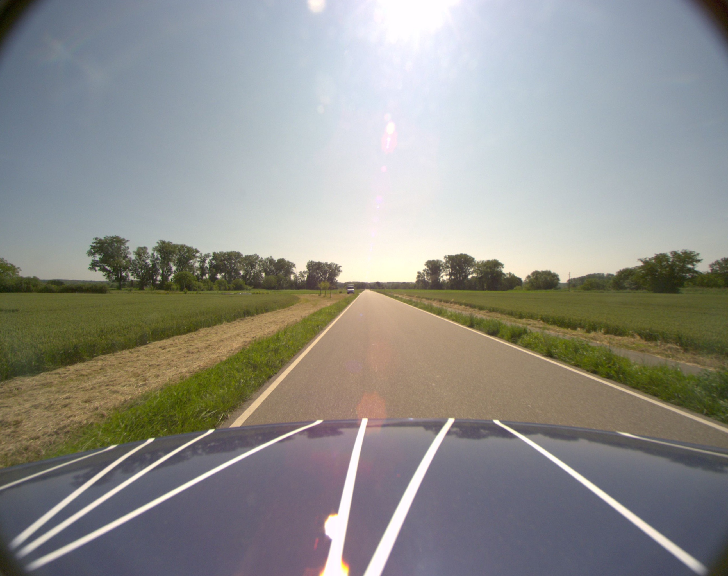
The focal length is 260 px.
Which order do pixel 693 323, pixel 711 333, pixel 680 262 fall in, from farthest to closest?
pixel 680 262
pixel 693 323
pixel 711 333

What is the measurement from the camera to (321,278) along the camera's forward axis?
68.0m

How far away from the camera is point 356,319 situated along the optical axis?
538 inches

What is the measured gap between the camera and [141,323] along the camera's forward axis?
1130 centimetres

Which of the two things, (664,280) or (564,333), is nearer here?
(564,333)

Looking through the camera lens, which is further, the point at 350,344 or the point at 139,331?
the point at 139,331

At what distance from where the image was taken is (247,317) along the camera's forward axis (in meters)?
17.6

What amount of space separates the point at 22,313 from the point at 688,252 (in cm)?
12842

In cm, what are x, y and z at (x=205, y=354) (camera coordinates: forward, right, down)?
(783, -491, 195)

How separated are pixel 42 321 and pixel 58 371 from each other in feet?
35.4

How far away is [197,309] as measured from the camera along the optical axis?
697 inches

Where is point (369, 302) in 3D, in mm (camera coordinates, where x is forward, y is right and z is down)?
(28112, 459, 1269)

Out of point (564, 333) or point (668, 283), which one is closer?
point (564, 333)

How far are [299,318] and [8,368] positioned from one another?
11039 mm

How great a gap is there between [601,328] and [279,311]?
21.5 metres

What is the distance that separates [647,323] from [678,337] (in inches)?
163

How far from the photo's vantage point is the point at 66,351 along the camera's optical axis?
6835 millimetres

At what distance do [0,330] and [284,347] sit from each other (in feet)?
45.7

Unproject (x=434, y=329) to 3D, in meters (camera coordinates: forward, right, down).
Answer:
(10.48, 2.83, 1.56)

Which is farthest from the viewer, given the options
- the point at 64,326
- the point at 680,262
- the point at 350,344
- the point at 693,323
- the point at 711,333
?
the point at 680,262

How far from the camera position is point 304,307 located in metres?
28.0

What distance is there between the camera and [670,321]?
475 inches

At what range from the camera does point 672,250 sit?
75718 mm
